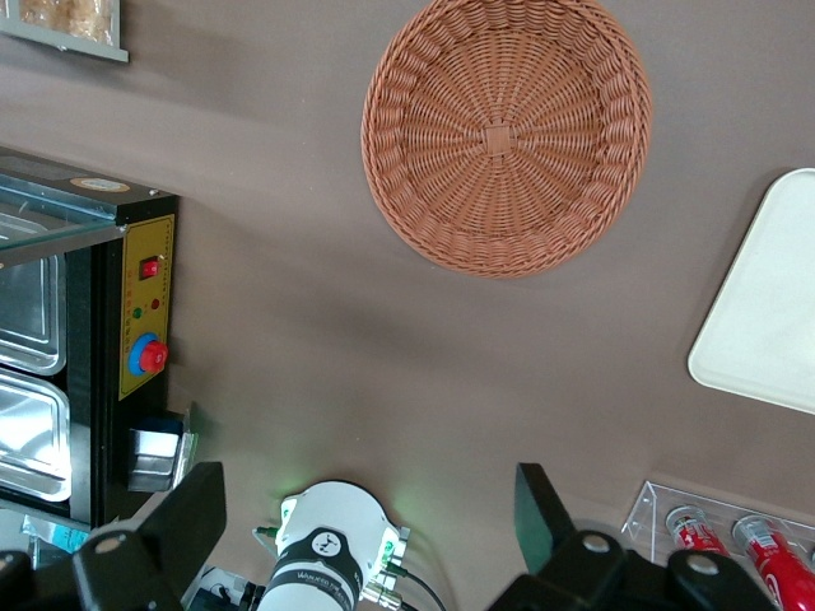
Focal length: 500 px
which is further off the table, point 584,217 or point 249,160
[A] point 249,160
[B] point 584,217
B
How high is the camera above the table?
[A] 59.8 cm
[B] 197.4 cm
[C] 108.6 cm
A
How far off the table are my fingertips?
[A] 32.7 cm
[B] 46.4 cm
B
